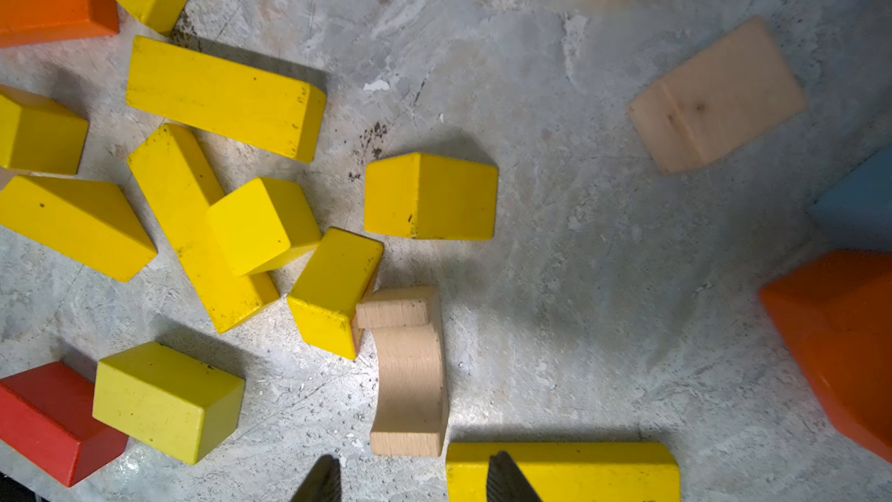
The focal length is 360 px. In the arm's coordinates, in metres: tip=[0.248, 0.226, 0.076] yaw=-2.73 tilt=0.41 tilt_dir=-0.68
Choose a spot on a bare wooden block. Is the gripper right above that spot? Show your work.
Bare wooden block: pixel (730, 94)
Going straight down, the gripper lands at: (432, 379)
Error right in the image ≈ 0.092 m
Error up in the image ≈ 0.099 m
Image right, in the arm's axes = (cos(yaw), sin(yaw)) = (cos(-2.73), sin(-2.73)) = (-0.916, -0.400)
Image up, in the arm's axes = (-sin(yaw), cos(yaw)) = (0.400, -0.916)
Move = error right × image right + error up × image up = 0.092 × (-0.916, -0.400) + 0.099 × (0.400, -0.916) = (-0.045, -0.127) m
Goal = tip + move = (0.248, 0.226) + (-0.045, -0.127) = (0.203, 0.099) m
Length of the move = √((-0.045)² + (-0.127)²) = 0.135 m
Lined up (within 0.02 m)? 0.135 ≥ 0.02, so no
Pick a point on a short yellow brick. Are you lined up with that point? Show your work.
Short yellow brick: pixel (77, 216)
Going straight down, the gripper lands at: (432, 379)
Error right in the image ≈ -0.164 m
Error up in the image ≈ 0.065 m
Image right, in the arm's axes = (cos(yaw), sin(yaw)) = (cos(-2.73), sin(-2.73)) = (-0.916, -0.400)
Image up, in the arm's axes = (-sin(yaw), cos(yaw)) = (0.400, -0.916)
Move = error right × image right + error up × image up = -0.164 × (-0.916, -0.400) + 0.065 × (0.400, -0.916) = (0.176, 0.006) m
Goal = tip + move = (0.248, 0.226) + (0.176, 0.006) = (0.424, 0.232) m
Length of the move = √(0.176² + 0.006²) = 0.176 m
Lined up (within 0.02 m)? 0.176 ≥ 0.02, so no
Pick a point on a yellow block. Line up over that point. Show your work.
Yellow block: pixel (229, 98)
Going straight down, the gripper lands at: (432, 379)
Error right in the image ≈ -0.090 m
Error up in the image ≈ 0.112 m
Image right, in the arm's axes = (cos(yaw), sin(yaw)) = (cos(-2.73), sin(-2.73)) = (-0.916, -0.400)
Image up, in the arm's axes = (-sin(yaw), cos(yaw)) = (0.400, -0.916)
Move = error right × image right + error up × image up = -0.090 × (-0.916, -0.400) + 0.112 × (0.400, -0.916) = (0.127, -0.067) m
Goal = tip + move = (0.248, 0.226) + (0.127, -0.067) = (0.375, 0.159) m
Length of the move = √(0.127² + (-0.067)²) = 0.144 m
Lined up to begin with (within 0.02 m)? 0.144 ≥ 0.02, so no
